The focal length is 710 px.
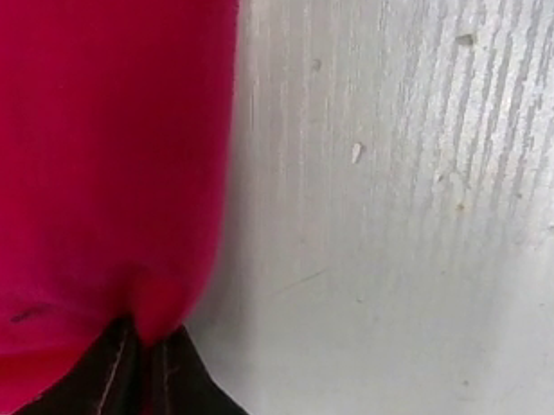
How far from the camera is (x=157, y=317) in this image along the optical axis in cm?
13.6

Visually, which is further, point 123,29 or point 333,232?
point 333,232

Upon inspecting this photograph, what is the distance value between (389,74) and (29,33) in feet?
0.204

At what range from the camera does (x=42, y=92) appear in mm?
119

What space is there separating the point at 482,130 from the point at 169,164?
2.18 inches

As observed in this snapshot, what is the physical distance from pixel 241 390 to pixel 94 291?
0.136 ft

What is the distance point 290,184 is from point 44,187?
46 millimetres

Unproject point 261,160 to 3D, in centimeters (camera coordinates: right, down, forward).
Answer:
(-0.3, -0.9, 13.3)

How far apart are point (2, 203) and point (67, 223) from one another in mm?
13

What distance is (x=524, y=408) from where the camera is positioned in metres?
0.152

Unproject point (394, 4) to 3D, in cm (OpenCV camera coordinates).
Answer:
(1.9, -3.4, 12.4)

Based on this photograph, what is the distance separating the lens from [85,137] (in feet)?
0.402

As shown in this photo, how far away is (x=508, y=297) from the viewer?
14.3cm

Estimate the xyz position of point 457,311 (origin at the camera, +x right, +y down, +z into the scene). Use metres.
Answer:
(0.035, 0.021, 0.144)

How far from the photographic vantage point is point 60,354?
0.462 feet

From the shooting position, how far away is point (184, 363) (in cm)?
11.3

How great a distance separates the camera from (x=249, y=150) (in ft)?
0.435

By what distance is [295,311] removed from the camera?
14.5cm

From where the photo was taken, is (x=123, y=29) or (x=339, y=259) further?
(x=339, y=259)

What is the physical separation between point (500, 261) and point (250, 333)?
5.1cm
